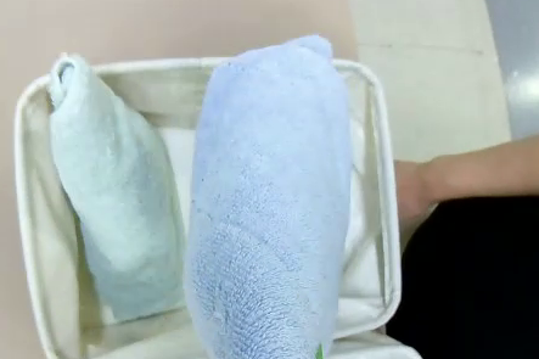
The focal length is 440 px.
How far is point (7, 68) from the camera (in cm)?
36.9
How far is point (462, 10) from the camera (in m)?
1.492
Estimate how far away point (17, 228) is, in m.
0.383
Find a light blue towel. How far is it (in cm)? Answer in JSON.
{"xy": [269, 246], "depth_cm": 14.7}
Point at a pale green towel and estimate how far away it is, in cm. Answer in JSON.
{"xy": [116, 201], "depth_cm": 28.4}
